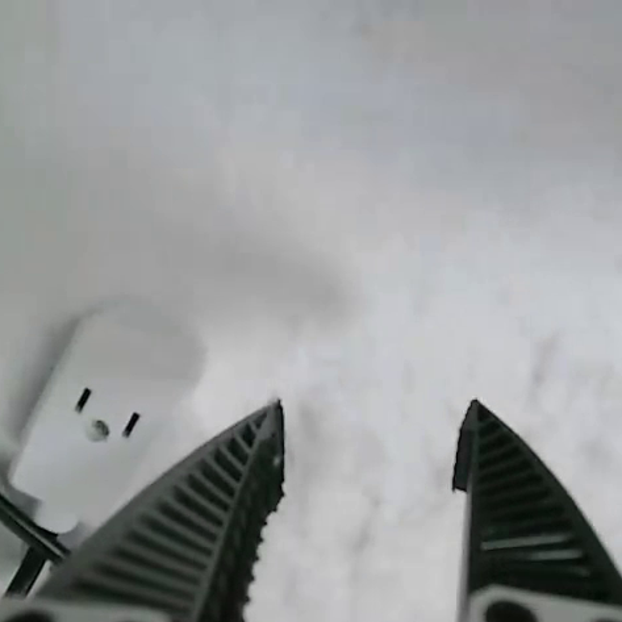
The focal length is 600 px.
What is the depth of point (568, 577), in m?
0.080
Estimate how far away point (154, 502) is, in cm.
9.4
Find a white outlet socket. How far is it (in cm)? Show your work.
Position in the image: (103, 406)
Opposite edges: (47, 527), (160, 312)
Apparent span = sqrt((160 - 47)^2 + (527 - 312)^2) = 243 px
True span: about 5.7 cm
Depth = focal length * true span / apparent span = 600 * 5.7 / 243 = 14.1 cm
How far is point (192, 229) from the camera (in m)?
0.139
